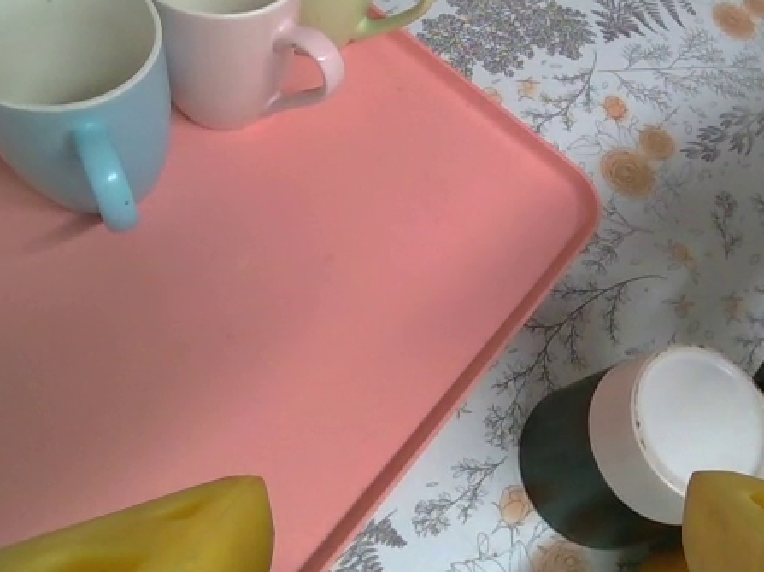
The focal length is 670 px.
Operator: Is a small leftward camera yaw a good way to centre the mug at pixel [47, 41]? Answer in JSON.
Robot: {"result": "yes"}
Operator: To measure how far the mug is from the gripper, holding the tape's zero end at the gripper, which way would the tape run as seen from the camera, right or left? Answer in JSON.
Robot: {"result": "left"}
